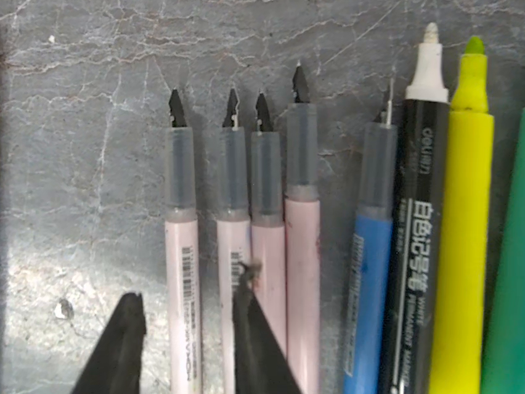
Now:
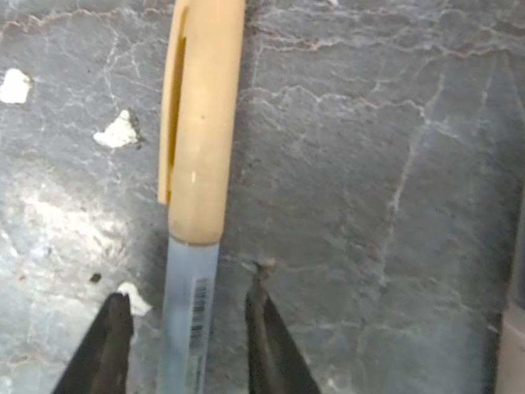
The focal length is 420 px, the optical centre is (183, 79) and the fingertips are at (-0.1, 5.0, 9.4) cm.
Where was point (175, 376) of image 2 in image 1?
out of view
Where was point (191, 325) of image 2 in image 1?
out of view
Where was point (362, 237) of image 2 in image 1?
[85, 183]
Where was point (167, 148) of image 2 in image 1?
out of view
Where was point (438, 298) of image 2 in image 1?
[135, 214]
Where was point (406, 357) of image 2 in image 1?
[121, 257]
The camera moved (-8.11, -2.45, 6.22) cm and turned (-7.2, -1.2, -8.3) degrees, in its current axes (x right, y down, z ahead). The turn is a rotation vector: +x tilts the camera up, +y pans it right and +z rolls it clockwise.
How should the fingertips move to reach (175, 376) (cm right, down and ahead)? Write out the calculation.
Same point in image 1: out of view, so can't triangulate
Estimated depth ≈ 9.5 cm
Right of the camera ≈ -0.2 cm
Down from the camera ≈ 6.3 cm
Offset = (right, down, depth) - fingertips = (-0.2, 6.3, 9.5) - (-0.1, 5.0, 9.4) = (-0.1, 1.3, 0.1) cm
Would the fingertips close on that exact spot? maybe
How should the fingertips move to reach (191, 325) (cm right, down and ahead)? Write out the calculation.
Same point in image 1: out of view, so can't triangulate
Estimated depth ≈ 9.4 cm
Right of the camera ≈ 0.2 cm
Down from the camera ≈ 5.2 cm
Offset = (right, down, depth) - fingertips = (0.2, 5.2, 9.4) - (-0.1, 5.0, 9.4) = (0.3, 0.2, 0.0) cm
Would the fingertips close on that exact spot? yes
